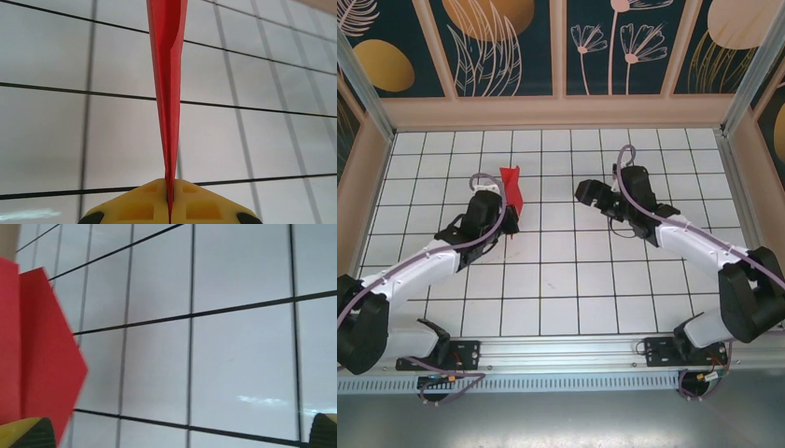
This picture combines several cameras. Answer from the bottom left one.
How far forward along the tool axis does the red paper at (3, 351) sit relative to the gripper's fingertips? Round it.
13 cm.

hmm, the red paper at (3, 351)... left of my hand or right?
Left.

